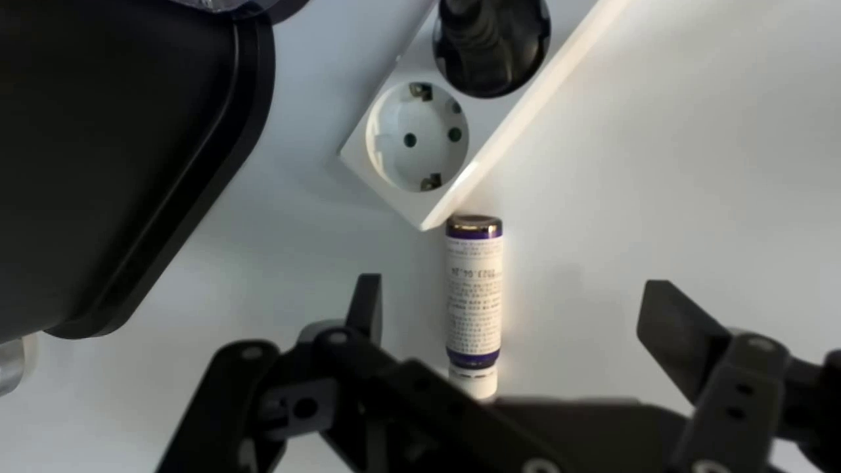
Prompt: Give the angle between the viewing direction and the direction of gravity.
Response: 24 degrees

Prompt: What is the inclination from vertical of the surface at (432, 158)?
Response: 84 degrees

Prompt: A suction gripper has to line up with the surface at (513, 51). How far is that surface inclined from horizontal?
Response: 68 degrees

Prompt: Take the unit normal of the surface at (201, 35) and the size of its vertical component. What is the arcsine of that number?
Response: 5 degrees

